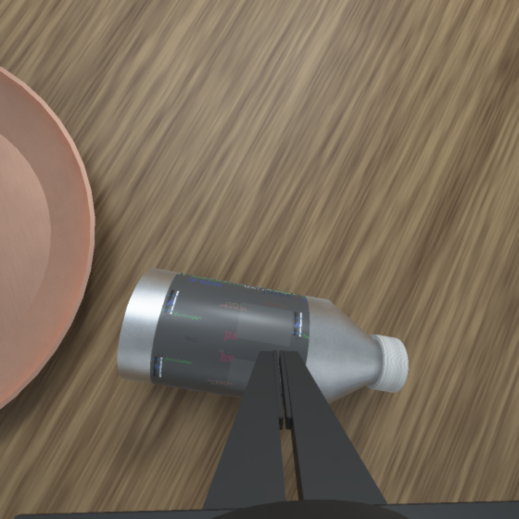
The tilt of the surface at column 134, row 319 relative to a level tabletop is 9 degrees.
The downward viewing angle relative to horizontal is 83 degrees.
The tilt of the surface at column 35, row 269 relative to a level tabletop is 0 degrees.
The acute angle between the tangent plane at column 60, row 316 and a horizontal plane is 29 degrees.
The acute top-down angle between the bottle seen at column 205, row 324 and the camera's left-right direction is 10 degrees.
